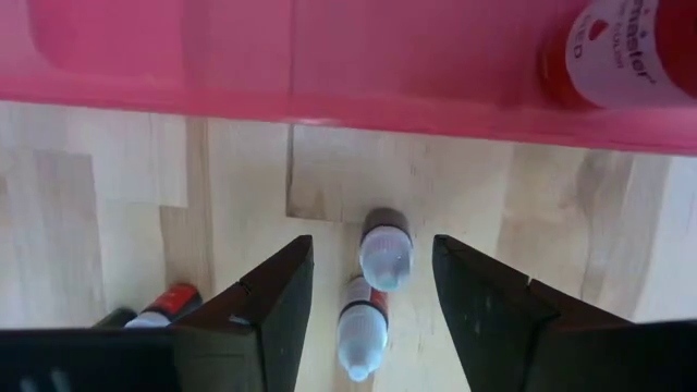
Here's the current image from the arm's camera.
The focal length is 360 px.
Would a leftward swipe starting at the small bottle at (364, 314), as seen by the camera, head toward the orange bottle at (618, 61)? no
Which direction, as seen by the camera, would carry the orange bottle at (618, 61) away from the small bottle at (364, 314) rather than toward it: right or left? right
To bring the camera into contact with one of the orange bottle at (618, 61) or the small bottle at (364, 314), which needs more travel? the small bottle
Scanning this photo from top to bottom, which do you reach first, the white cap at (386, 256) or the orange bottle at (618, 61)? the orange bottle
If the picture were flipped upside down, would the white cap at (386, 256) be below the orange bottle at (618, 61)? no
